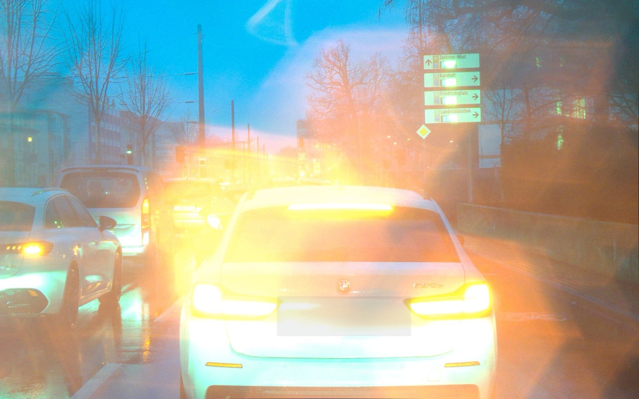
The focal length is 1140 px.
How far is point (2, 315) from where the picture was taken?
10.4m

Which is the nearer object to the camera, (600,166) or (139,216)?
(139,216)

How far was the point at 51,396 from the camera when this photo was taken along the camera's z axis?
1062cm

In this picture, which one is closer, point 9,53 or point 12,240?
point 12,240

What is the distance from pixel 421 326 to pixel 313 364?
0.59 meters

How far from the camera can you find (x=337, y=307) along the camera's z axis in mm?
5899

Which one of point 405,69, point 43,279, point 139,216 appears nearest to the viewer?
point 43,279

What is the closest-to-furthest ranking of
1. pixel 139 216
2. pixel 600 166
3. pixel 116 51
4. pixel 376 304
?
pixel 376 304
pixel 139 216
pixel 600 166
pixel 116 51

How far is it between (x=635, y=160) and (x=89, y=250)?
37.0 ft

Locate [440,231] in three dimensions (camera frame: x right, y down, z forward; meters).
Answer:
(0.64, 0.19, 5.96)

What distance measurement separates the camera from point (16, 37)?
2374 cm

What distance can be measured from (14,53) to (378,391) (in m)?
20.3

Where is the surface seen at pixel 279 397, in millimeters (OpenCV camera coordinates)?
(-196, 1024, 5818)

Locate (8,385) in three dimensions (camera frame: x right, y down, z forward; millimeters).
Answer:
(-2808, 1718, 10373)

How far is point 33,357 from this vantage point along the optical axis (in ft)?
34.9

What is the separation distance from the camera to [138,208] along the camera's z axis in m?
18.5

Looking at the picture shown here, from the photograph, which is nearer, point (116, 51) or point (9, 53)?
point (9, 53)

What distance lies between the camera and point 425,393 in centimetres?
587

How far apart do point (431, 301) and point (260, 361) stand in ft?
3.07

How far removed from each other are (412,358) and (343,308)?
0.44 m

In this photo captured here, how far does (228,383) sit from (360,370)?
0.68 meters

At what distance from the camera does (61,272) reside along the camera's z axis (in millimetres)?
10798

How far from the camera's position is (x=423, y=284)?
590 cm
